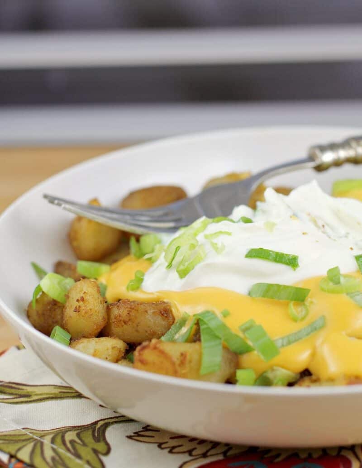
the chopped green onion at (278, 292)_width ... 0.5 centimetres.
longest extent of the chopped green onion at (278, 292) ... 2.0 centimetres.
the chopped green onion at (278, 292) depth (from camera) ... 33.3 centimetres.
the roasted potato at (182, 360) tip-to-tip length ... 3.2 centimetres.
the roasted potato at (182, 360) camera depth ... 30.8 centimetres.
